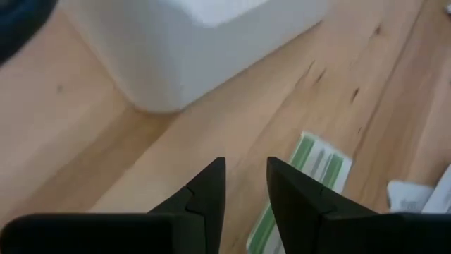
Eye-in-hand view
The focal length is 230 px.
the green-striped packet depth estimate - 13.8 centimeters.
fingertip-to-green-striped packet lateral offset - Right by 4.5 centimeters.
